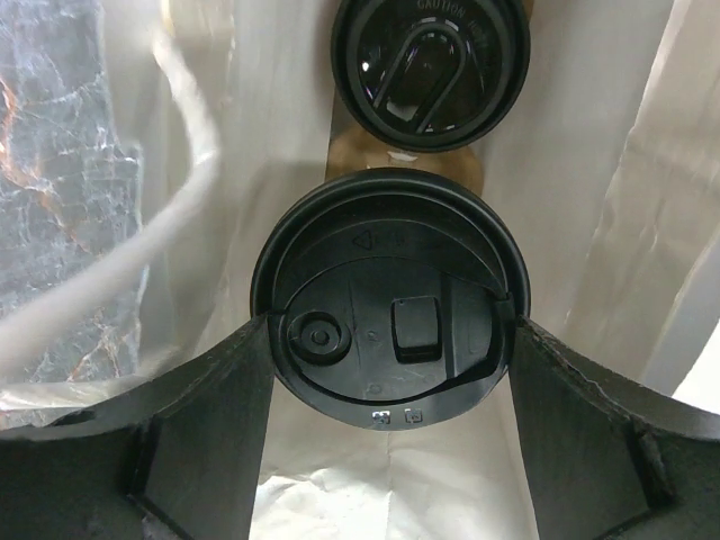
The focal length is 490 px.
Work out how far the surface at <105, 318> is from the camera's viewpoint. around 332 millimeters
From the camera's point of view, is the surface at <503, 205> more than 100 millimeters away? yes
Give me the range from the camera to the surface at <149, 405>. around 84 millimeters
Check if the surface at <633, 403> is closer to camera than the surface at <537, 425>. yes
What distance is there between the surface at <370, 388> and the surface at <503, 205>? around 148 millimeters
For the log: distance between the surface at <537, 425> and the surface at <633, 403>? around 38 millimeters
